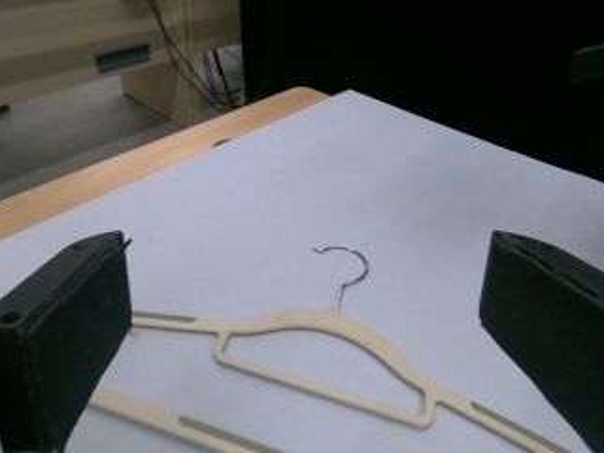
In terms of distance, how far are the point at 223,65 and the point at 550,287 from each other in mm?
2163

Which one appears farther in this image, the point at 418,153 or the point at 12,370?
the point at 418,153

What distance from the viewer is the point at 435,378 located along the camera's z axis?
297 millimetres

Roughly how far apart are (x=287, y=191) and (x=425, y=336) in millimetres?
212

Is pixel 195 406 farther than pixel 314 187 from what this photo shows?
No

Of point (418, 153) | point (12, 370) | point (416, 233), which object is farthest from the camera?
point (418, 153)

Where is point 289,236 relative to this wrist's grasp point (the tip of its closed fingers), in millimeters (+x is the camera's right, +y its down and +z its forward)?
(-11, 3, 284)

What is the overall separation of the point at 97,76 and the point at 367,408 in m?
1.48

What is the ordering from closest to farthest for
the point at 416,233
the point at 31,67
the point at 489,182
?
the point at 416,233 → the point at 489,182 → the point at 31,67

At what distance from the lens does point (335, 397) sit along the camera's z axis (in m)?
0.28

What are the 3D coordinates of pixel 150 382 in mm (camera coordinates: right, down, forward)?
(-104, 106, 270)

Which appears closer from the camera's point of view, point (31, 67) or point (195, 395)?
point (195, 395)

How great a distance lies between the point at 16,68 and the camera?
116.6cm

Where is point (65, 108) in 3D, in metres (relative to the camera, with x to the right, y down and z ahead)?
(-1.127, -0.563, 1.845)

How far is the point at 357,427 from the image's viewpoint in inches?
10.39

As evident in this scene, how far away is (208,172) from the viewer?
1.542ft

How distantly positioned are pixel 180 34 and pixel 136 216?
1.36 m

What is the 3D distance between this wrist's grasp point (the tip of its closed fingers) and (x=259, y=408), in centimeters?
19.0

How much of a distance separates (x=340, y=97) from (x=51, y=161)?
1335mm

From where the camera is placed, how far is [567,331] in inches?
3.06

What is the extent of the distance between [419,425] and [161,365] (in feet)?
0.58

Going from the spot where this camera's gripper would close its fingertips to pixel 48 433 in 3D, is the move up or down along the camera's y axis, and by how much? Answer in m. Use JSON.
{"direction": "down", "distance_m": 0.026}

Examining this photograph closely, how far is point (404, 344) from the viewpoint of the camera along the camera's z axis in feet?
1.04

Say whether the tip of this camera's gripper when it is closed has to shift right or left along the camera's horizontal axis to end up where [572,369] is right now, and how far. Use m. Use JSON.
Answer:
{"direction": "right", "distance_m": 0.049}

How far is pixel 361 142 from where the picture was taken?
0.56 m

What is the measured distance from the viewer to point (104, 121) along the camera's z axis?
1.78 metres

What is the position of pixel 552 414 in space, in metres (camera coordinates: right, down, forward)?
(0.164, 0.124, 0.286)
